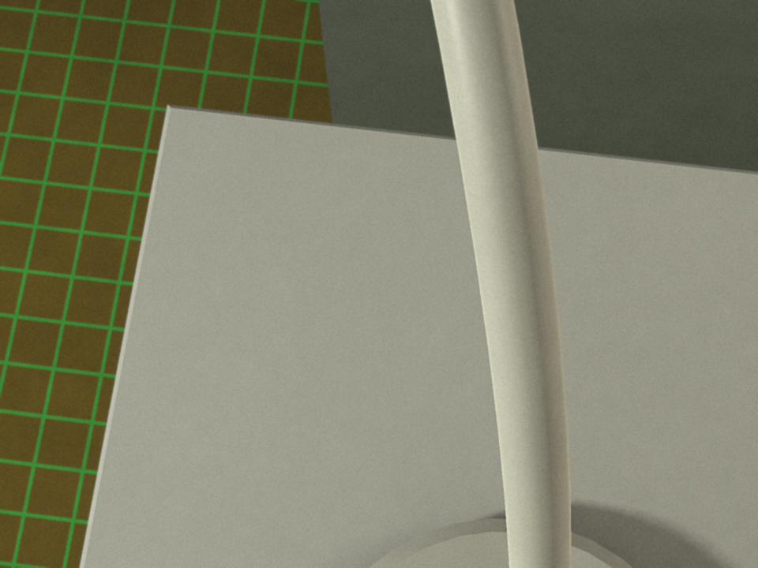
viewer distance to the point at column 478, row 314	50 cm.
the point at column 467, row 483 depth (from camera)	48 cm.
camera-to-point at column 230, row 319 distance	50 cm.
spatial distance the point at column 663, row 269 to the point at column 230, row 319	16 cm.
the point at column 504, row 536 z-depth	45 cm.
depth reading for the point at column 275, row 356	49 cm.
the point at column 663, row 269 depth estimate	50 cm.
